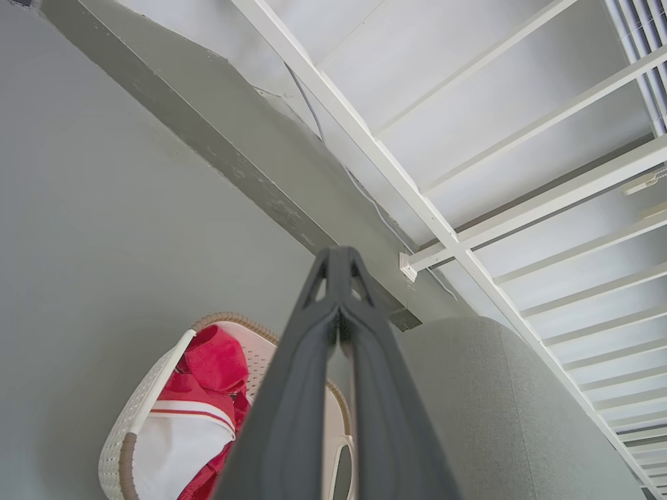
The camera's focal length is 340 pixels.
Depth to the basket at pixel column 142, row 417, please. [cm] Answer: 30.0 cm.
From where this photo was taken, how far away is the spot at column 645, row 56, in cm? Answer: 61.2 cm.
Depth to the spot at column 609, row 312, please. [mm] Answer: 1140 mm.
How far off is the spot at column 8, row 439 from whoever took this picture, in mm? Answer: 322 mm.
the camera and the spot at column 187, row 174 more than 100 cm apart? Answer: Nope.
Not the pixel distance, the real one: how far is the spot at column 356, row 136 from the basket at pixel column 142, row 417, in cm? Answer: 64.8 cm.
